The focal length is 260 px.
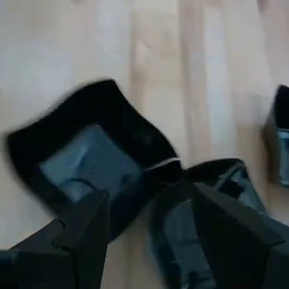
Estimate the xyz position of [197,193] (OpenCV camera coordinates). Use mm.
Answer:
(20, 18, 100)

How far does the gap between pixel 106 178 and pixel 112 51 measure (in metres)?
0.120

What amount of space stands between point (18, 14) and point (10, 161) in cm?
15.1

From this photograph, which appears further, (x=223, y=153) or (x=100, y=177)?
(x=223, y=153)

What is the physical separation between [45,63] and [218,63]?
0.166 meters

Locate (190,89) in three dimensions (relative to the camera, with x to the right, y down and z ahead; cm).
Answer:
(4.1, -5.1, 24.4)

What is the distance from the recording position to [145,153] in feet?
0.639

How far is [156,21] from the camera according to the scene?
0.263 metres

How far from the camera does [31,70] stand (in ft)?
0.685

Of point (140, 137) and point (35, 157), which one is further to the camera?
point (140, 137)

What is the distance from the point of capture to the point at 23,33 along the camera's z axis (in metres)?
0.218

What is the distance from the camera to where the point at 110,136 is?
19.8 cm

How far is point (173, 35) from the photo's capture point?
0.860ft

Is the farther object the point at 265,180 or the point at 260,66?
the point at 260,66

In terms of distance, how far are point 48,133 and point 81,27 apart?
121mm

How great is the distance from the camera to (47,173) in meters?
0.164

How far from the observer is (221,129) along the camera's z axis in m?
0.238
